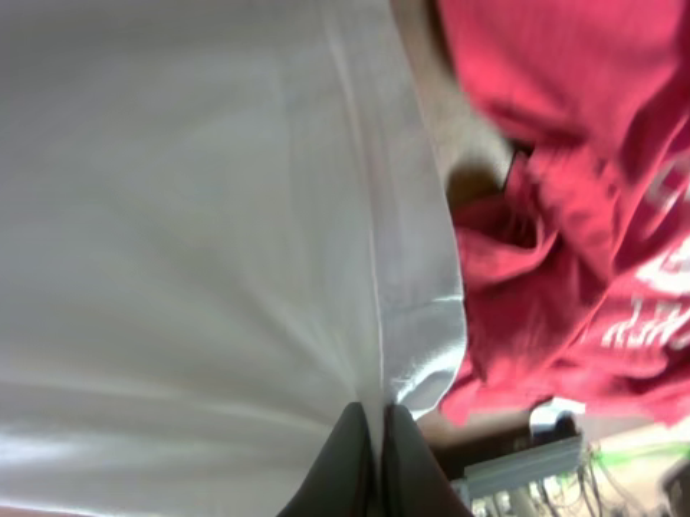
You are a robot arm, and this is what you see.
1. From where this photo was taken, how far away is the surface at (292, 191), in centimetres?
19.6
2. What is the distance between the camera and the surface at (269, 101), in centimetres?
18.3
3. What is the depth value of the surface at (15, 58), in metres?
0.166
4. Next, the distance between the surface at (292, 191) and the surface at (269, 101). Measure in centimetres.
3.7
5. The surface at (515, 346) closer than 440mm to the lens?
Yes.
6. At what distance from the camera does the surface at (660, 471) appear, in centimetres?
180.6
